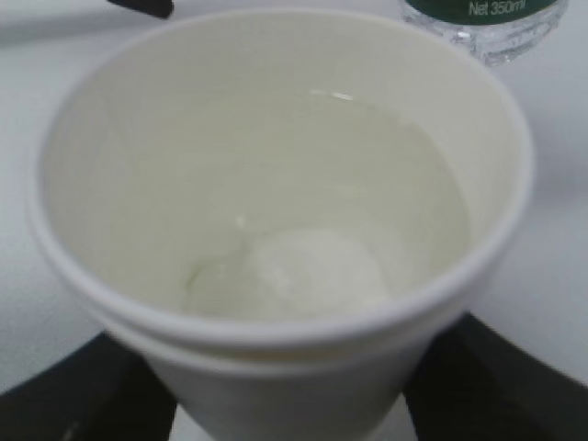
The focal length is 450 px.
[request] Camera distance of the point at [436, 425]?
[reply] 0.093 m.
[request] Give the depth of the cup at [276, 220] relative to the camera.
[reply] 0.139 m.
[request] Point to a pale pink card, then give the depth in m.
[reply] I don't see the pale pink card anywhere in the frame.
